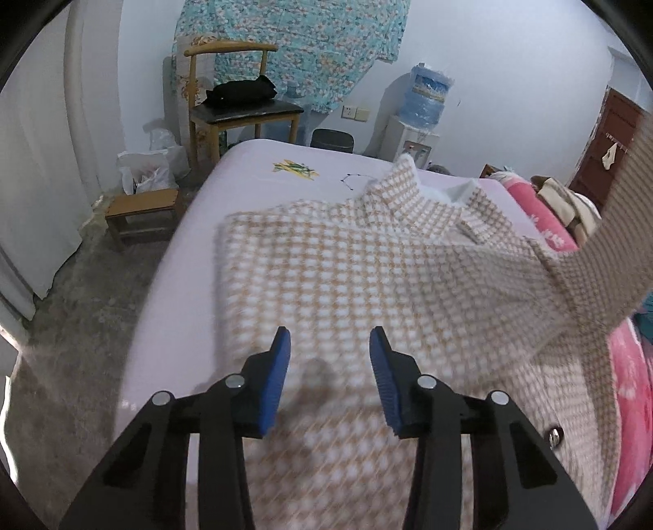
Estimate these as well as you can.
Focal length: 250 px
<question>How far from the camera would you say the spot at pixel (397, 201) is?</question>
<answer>283 millimeters.</answer>
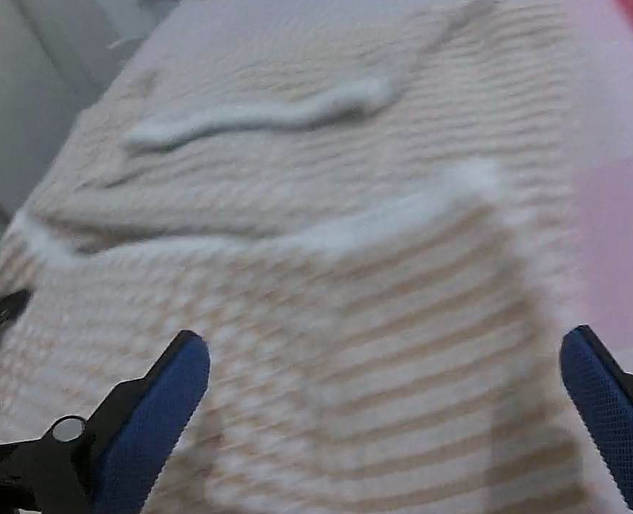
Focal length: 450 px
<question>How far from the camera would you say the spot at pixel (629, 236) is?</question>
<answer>166 millimeters.</answer>
